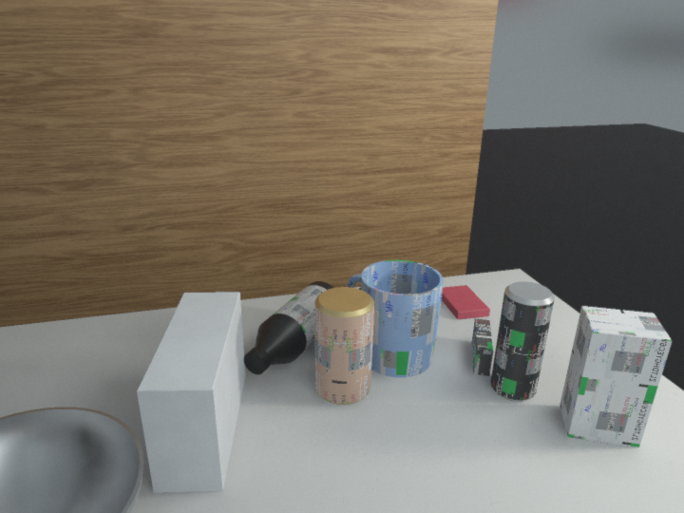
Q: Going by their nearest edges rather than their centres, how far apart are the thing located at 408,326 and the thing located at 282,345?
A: approx. 21 mm
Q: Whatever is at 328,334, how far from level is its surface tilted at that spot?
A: approx. 90°
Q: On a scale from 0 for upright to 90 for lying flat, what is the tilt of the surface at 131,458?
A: approx. 26°
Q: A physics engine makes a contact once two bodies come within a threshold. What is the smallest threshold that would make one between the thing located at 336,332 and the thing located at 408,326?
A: approx. 16 mm
